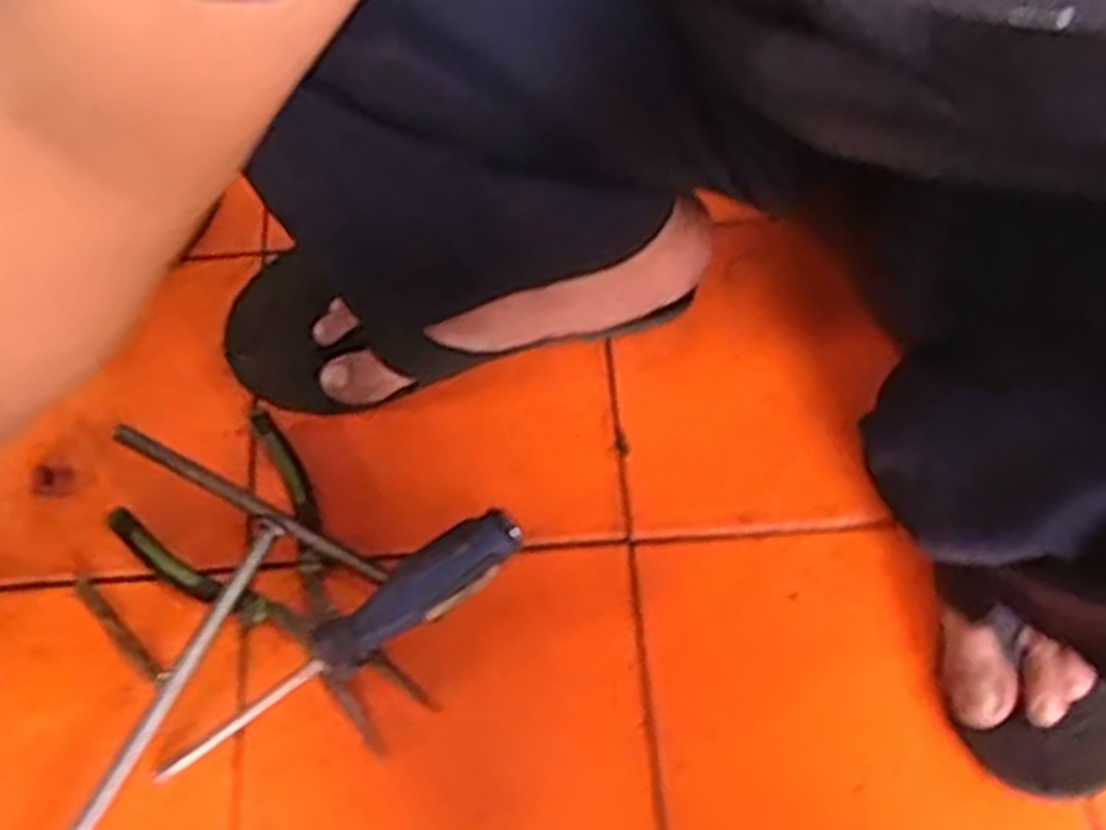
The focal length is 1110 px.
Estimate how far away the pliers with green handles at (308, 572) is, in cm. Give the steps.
Edge pixels: (118, 424), (382, 754)
Physical size across the line of sight ~ 21.3 cm
Apparent size = sqrt((382 - 118)**2 + (754 - 424)**2) = 423 px
Distance = focal length * physical size / apparent size = 1110 * 21.3 / 423 = 55.9 cm
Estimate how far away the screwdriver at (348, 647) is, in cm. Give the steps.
Edge pixels: (158, 779), (509, 517)
Physical size across the line of sight ~ 21.0 cm
Apparent size = sqrt((509 - 158)**2 + (779 - 517)**2) = 438 px
Distance = focal length * physical size / apparent size = 1110 * 21.0 / 438 = 53.2 cm
